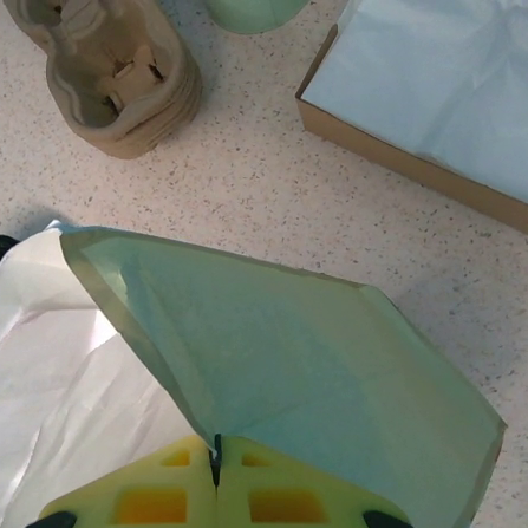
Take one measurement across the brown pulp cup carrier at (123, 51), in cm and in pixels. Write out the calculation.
True size ≈ 10.6 cm
Endpoints: (50, 89), (172, 26)
Size in pixels = sqrt((172 - 50)^2 + (89 - 26)^2) = 137 px
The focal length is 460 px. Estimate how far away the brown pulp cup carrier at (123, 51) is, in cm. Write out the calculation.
Distance from the camera = focal length * true size / size in pixels = 460 * 10.6 / 137 = 35.6 cm
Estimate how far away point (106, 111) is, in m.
0.378
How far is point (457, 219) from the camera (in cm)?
33.9
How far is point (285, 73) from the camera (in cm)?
39.0
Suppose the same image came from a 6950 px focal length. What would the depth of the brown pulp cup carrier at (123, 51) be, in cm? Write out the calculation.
Distance from the camera = focal length * true size / size in pixels = 6950 * 10.6 / 137 = 537.7 cm
